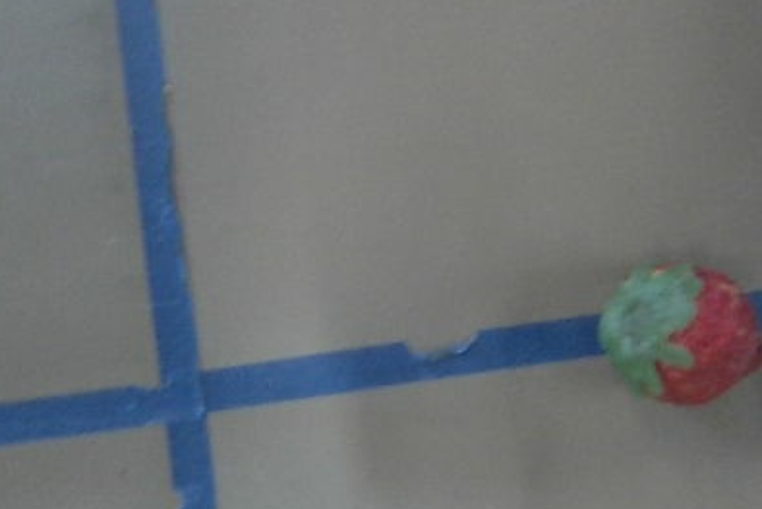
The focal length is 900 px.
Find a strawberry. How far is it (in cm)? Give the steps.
Location: (675, 329)
Opposite edges: (638, 269), (723, 391)
Span in the image = √((723 - 638)² + (391 - 269)²) = 149 px
True span ≈ 3.2 cm
Depth = focal length × true span / span in the image = 900 × 3.2 / 149 = 19.3 cm
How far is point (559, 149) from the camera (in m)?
0.212
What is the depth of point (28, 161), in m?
0.212
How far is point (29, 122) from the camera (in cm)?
21.2
